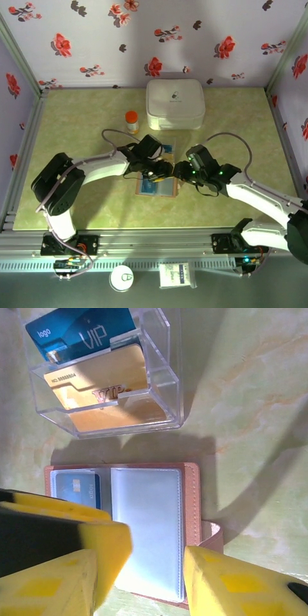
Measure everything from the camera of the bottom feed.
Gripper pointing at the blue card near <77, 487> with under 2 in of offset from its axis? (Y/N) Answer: N
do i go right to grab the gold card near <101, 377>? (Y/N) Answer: N
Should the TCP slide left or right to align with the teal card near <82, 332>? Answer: left
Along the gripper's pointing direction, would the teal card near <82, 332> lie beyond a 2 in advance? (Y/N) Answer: Y
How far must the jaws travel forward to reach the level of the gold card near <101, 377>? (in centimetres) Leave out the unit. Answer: 11.3
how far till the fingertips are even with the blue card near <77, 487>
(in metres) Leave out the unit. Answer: 0.123
